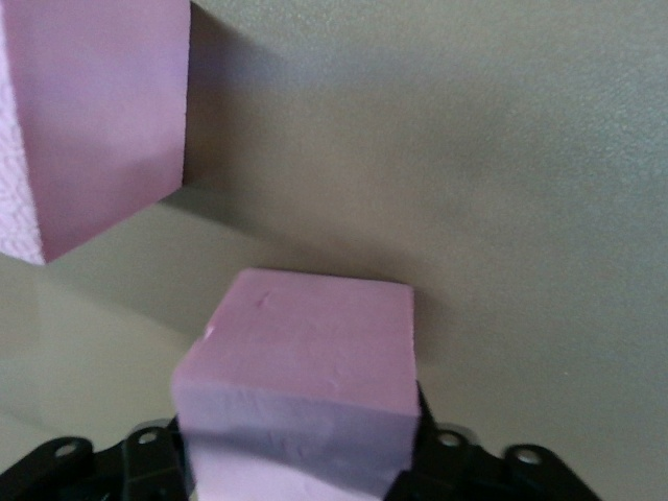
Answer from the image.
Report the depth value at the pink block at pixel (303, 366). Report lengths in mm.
109 millimetres, roughly.
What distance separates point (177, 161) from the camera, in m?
Approximately 0.139 metres.
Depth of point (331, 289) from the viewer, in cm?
The camera is 14.1 centimetres from point (331, 289).
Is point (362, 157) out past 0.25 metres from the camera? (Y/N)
N.
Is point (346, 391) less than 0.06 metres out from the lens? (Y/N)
N.
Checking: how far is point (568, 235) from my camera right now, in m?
I'd say 0.126 metres.
